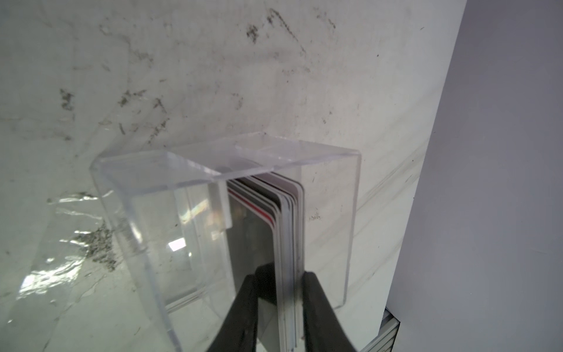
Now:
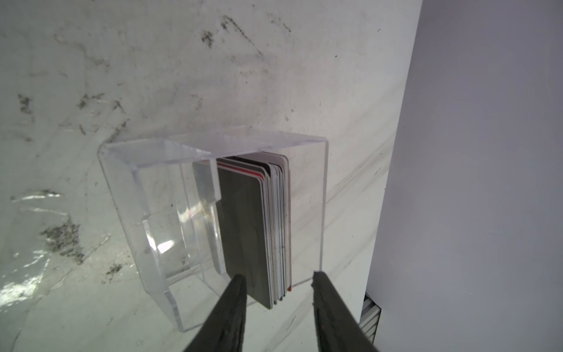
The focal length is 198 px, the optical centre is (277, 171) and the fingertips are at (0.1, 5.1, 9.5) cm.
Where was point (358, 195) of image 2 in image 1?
[388, 203]
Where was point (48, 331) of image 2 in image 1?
[77, 340]
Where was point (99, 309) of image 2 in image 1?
[128, 317]
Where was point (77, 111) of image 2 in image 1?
[117, 108]
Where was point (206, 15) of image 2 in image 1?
[253, 8]
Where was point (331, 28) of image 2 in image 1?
[375, 24]
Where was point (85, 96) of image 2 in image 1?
[126, 93]
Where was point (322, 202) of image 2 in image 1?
[353, 211]
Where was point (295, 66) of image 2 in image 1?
[337, 65]
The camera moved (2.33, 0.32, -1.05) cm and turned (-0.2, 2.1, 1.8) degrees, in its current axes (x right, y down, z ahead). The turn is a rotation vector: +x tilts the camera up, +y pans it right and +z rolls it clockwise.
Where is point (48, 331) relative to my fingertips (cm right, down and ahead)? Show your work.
Same point in image 1: (77, 340)
Lens distortion: small
With the camera's turn undone = (77, 340) rotated by (0.2, -2.1, -1.8) degrees = (68, 352)
Shift in y = 352 - 331 = 21 px
Pixels from centre = 352 - 171 = 181 px
Depth = (focal length * move down - pixels from centre * move ahead) / shift = (198 * 0.32 - 181 * (-1.05)) / 21 = (63.36 - (-190.05)) / 21 = 253.41 / 21 = 12.1 cm
Right of the camera ~ -14.0 cm
Down from the camera ~ 9.2 cm
Offset = (right, down, depth) - fingertips = (-14.0, 9.2, 12.1) - (0.1, 5.1, 9.5) = (-14.1, 4.1, 2.6) cm
Between the fingers? no
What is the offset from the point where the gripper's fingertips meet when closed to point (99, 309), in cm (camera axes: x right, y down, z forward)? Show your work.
Same point in image 1: (128, 317)
Lens distortion: small
With the camera's turn undone = (128, 317) rotated by (0.2, -2.1, -1.8) degrees = (122, 325)
Shift in x = 122 - 99 = 23 px
Pixels from centre = 122 - 277 = -155 px
Depth = (focal length * move right - pixels from centre * move ahead) / shift = (198 * 2.33 - (-155) * (-1.05)) / 23 = (461.34 - 162.75) / 23 = 298.59 / 23 = 13.0 cm
Right of the camera ~ -11.7 cm
Down from the camera ~ 8.4 cm
Offset = (right, down, depth) - fingertips = (-11.7, 8.4, 13.0) - (0.1, 5.1, 9.5) = (-11.8, 3.3, 3.5) cm
Between the fingers? no
